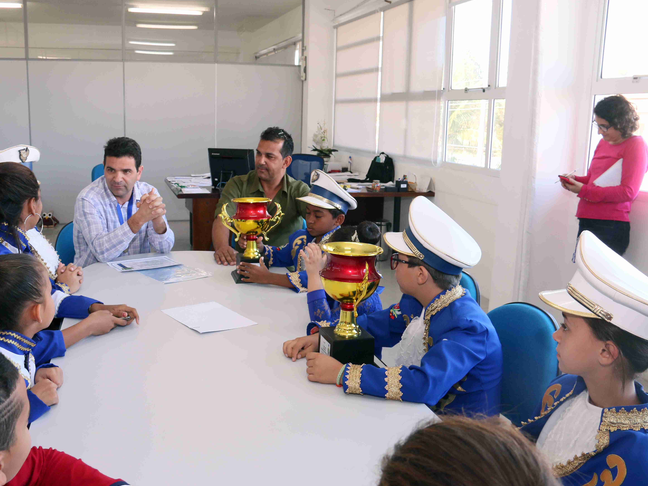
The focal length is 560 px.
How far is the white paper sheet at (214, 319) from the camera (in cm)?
190.5
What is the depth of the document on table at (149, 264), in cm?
267.2
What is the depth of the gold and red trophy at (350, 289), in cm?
150.6
